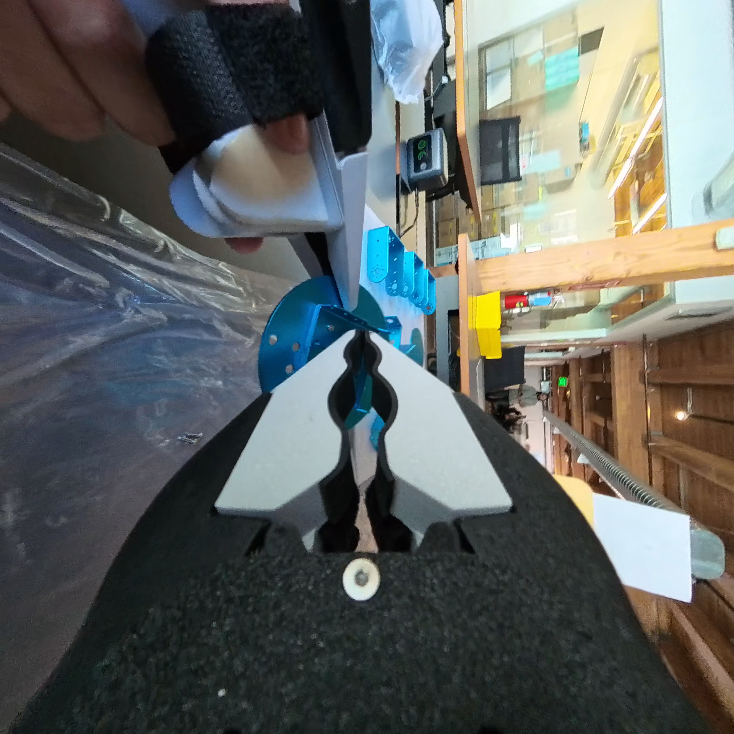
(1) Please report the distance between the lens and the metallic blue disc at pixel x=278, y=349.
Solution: It's about 12.8 centimeters away.
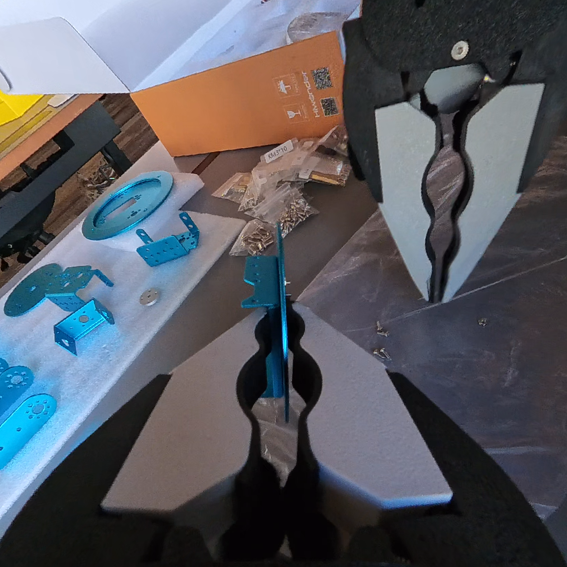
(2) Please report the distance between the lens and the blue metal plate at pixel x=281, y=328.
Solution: It's about 11.5 centimeters away.
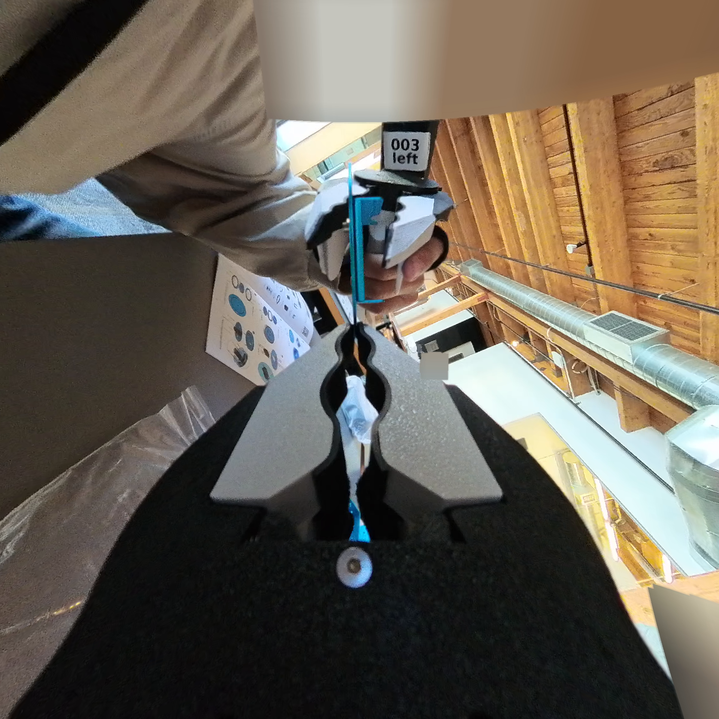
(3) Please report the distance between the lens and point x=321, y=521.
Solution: It's about 42.7 centimeters away.
